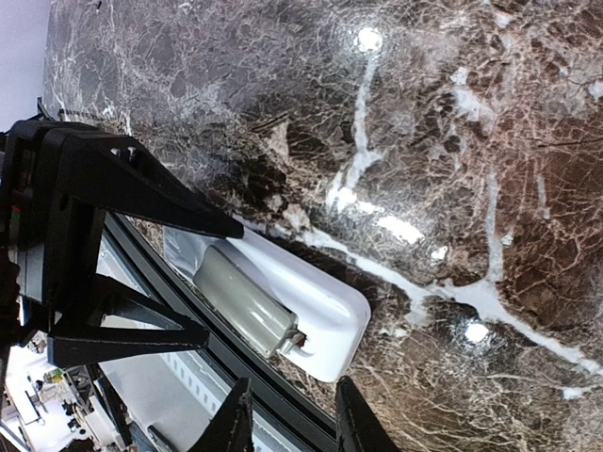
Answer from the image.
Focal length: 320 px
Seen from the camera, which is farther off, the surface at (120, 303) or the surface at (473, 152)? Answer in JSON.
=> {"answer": "surface at (120, 303)"}
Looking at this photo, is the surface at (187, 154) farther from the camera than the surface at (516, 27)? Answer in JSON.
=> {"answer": true}
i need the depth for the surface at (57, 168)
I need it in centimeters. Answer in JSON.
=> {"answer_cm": 8.7}
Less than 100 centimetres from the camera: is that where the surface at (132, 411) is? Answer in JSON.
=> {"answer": true}
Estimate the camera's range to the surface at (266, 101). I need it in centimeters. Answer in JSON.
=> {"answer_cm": 13.6}
